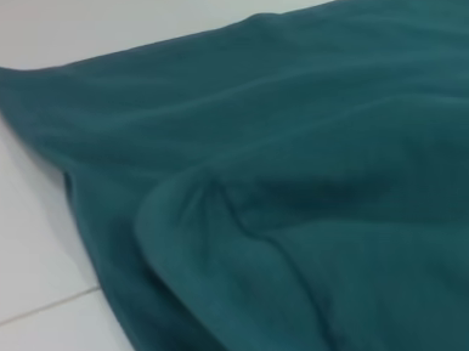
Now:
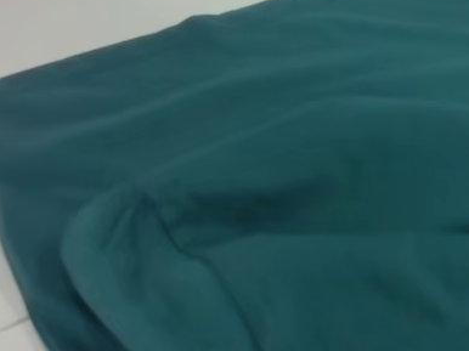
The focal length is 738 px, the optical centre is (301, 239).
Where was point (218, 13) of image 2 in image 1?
[281, 13]
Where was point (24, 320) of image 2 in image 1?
[95, 289]
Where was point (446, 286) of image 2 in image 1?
out of view
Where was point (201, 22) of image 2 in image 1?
[264, 20]
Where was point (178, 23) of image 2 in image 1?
[242, 20]
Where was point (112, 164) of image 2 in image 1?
[179, 149]
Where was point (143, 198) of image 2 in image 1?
[214, 180]
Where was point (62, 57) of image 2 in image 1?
[129, 47]
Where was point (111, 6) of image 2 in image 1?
[176, 1]
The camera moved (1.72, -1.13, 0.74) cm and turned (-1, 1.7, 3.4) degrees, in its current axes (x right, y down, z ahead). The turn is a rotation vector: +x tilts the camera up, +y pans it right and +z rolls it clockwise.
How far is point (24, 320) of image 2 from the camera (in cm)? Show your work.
In image 1: (95, 289)
Lens distortion: small
With the camera's turn undone = (95, 289) rotated by (1, -1.7, -3.4) degrees = (74, 289)
Shift in x = 74 - 24 = 50 px
Pixels from centre = 74 - 301 = -227 px
Depth = (focal length * move right - pixels from centre * move ahead) / shift = (738 * 1.72 - (-227) * 0.74) / 50 = (1269.36 - (-167.98)) / 50 = 1437.34 / 50 = 28.7 cm
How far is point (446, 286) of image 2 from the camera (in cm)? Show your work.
In image 1: out of view, so can't triangulate
Depth by eye ≈ 29.4 cm
